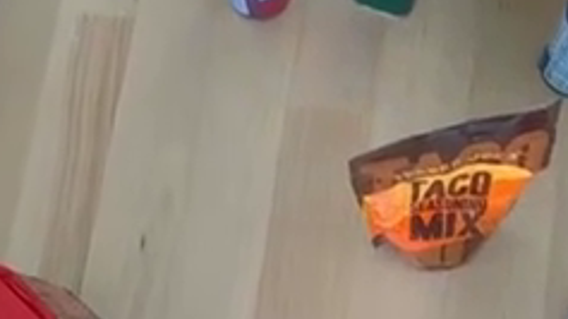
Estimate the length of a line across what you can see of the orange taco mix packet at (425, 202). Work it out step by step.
Actual size ~ 7.3 cm
Edge pixels: (365, 219), (537, 173)
Size in pixels = sqrt((537 - 365)**2 + (219 - 173)**2) = 178 px
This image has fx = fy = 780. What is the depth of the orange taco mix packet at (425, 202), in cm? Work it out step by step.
Depth = focal length * actual size / size in pixels = 780 * 7.3 / 178 = 32.0 cm
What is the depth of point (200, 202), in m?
0.415
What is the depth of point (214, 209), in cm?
41.3
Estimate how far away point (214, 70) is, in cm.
42.8
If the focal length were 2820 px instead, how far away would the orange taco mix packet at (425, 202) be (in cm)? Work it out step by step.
Depth = focal length * actual size / size in pixels = 2820 * 7.3 / 178 = 115.7 cm
